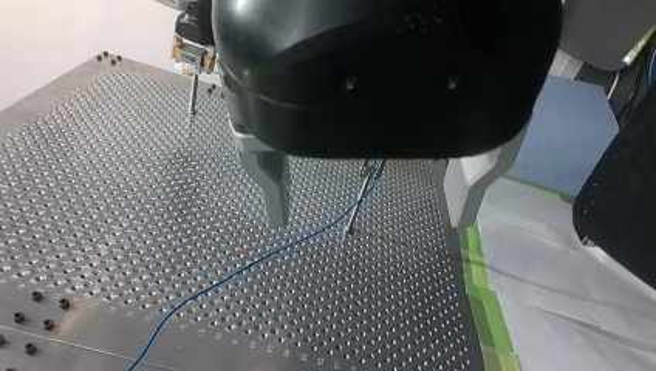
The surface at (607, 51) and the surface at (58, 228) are 148 centimeters apart.
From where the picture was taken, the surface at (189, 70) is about 86 centimeters away.
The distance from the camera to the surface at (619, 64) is 136 centimeters.
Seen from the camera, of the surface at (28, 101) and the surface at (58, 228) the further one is the surface at (28, 101).
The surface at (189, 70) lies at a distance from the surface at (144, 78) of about 20 centimeters.
